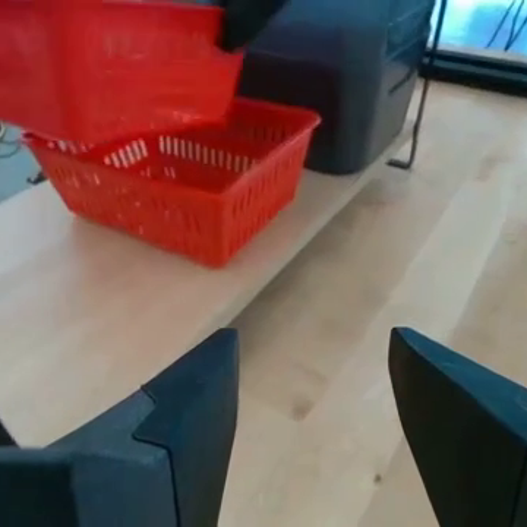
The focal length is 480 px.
Find the left/right offset of the red basket at x=76, y=66 relative to the tips of the gripper. Answer in a sentence.
In the left-right direction, the red basket at x=76, y=66 is displaced from the claw by 0.082 m left.
How far is it, along the gripper's heading, from the fingertips to the red basket at x=76, y=66? Answer in a sentence.
The forward distance from the fingertips along the gripper's axis to the red basket at x=76, y=66 is 0.093 m.
